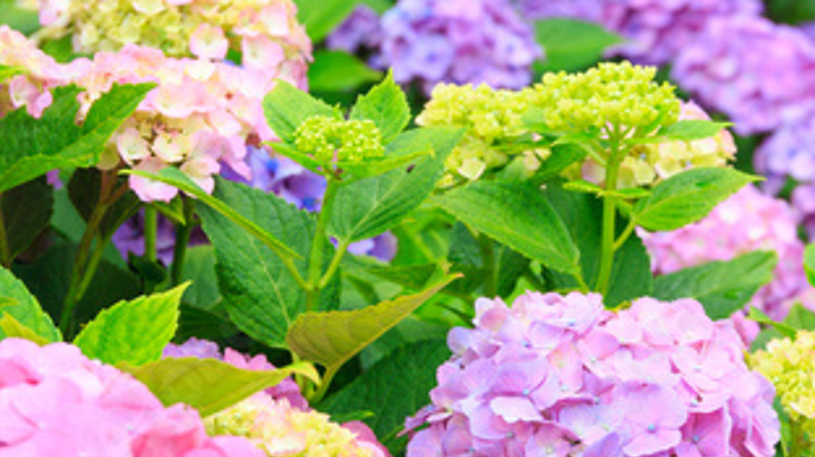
From this vantage point, how far off is the light green leaf at pixel (207, 382)? Answer in a sentence. The light green leaf at pixel (207, 382) sits about 0.751 meters away.
From this vantage point, how far off is point (325, 346)? Answer in a sentence. Point (325, 346) sits about 0.865 meters away.
From this vantage point, how far off is point (113, 340)? Answer in a sentence. Point (113, 340) sits about 0.795 meters away.
